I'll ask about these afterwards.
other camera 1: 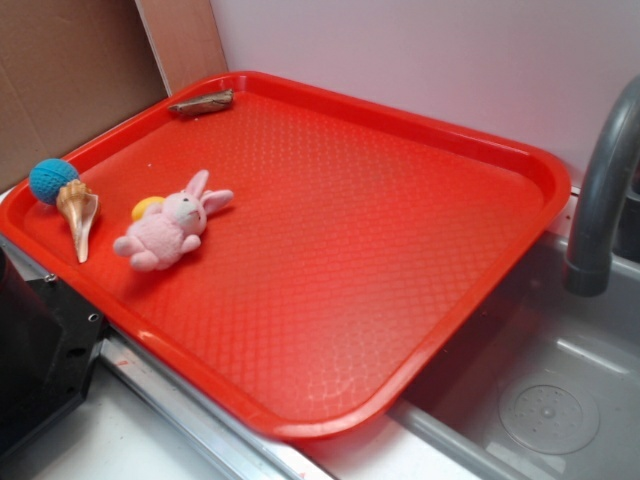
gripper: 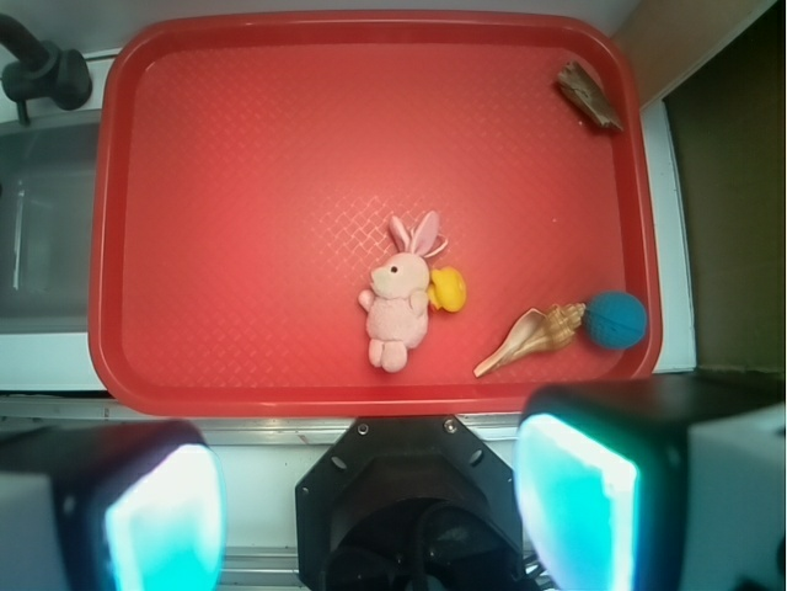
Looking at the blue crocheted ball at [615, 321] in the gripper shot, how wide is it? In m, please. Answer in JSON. {"answer_m": 0.05}
